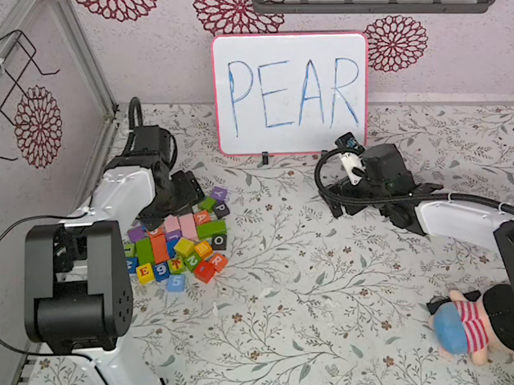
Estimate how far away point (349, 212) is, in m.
0.891
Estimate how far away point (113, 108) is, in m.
1.259
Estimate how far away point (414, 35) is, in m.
1.130
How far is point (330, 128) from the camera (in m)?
1.105
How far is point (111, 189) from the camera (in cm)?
61.0
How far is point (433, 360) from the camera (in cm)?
83.6
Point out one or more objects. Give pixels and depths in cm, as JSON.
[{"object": "striped plush doll", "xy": [461, 326], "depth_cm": 80.7}]
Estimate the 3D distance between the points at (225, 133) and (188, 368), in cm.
49.6
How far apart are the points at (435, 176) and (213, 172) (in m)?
0.521
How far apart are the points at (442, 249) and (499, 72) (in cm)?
51.9
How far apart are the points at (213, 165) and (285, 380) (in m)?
0.508
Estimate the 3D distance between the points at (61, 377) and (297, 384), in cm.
41.1
